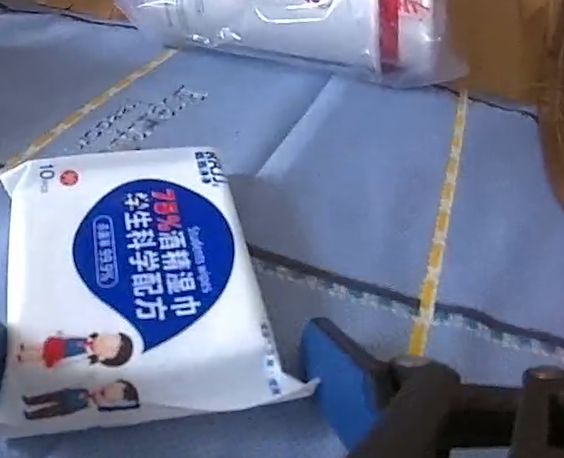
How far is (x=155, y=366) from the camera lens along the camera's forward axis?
0.443 ft

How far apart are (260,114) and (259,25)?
0.06 m

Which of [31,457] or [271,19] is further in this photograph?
[271,19]

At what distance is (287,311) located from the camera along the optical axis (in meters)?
0.18

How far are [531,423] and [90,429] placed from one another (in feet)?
0.31

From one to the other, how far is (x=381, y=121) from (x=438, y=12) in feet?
0.19

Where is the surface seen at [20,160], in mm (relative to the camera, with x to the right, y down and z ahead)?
(-98, -26, 221)

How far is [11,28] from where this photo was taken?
32.3 centimetres

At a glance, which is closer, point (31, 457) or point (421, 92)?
point (31, 457)

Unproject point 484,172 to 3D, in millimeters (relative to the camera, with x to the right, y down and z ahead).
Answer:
(86, -22, 253)

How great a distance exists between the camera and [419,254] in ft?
0.67

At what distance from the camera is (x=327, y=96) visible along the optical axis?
28.8cm

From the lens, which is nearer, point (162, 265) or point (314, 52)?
point (162, 265)

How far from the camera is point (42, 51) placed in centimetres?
30.1

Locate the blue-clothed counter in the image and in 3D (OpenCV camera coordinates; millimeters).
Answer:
[361, 166], at (32, -24, 244)

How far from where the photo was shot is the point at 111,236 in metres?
0.16

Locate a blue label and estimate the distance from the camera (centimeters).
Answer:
[135,287], 14.7 centimeters

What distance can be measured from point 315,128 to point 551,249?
11.0cm

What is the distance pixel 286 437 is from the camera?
144 mm
